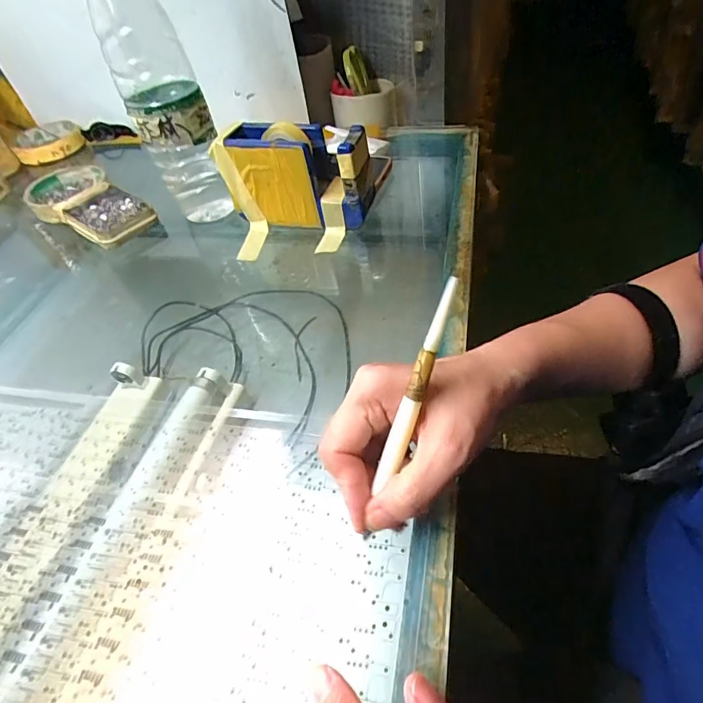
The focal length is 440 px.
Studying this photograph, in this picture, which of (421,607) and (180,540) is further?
(180,540)

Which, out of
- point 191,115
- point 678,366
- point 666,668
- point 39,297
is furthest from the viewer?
point 39,297

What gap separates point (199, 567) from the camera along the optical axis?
24.3cm

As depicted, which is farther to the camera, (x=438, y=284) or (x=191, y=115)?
(x=438, y=284)

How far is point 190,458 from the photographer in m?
0.287

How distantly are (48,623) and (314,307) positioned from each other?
41.9 centimetres

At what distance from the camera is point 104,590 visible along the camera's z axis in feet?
0.807

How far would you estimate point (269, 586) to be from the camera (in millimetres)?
229

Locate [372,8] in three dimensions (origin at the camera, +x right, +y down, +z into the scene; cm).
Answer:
(3.0, -44.2, 55.8)

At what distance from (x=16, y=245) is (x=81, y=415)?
0.527m

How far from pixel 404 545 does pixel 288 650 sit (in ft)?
0.229

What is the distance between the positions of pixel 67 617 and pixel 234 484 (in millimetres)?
96

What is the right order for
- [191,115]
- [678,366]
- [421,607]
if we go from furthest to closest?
[191,115]
[678,366]
[421,607]

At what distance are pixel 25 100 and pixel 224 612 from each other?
76.4 cm

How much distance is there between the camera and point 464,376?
0.227 m

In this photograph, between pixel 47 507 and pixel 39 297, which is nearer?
pixel 47 507

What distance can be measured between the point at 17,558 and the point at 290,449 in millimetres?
156

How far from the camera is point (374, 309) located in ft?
1.894

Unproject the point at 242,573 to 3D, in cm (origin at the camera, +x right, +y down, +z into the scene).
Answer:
(-5.4, 11.3, 23.6)

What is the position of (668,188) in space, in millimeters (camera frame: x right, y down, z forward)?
(1133, -581, 1454)

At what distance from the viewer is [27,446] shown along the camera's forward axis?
31.7cm

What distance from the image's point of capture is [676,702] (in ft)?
0.739

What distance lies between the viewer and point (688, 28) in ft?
4.792
